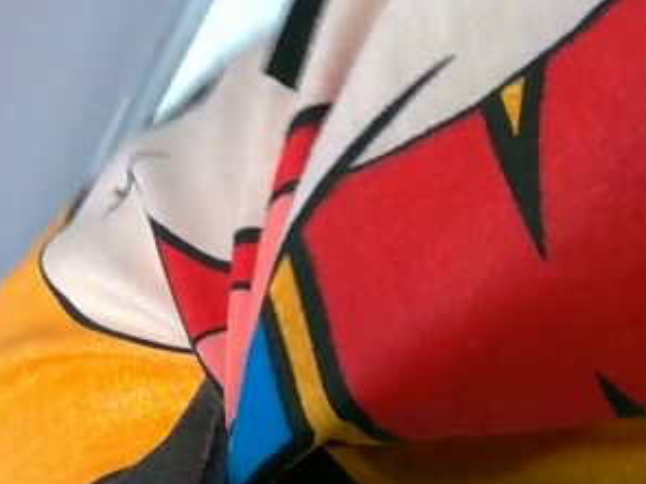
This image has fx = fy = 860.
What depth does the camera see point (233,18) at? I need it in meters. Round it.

Depth: 0.64 meters.

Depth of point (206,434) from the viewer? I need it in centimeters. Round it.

Looks like 11 centimeters.

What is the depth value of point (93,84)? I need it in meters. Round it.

Somewhere near 0.67 meters.

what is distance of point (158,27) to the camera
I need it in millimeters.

The depth is 679 millimeters.

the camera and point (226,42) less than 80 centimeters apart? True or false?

true

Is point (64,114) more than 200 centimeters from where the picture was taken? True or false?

false

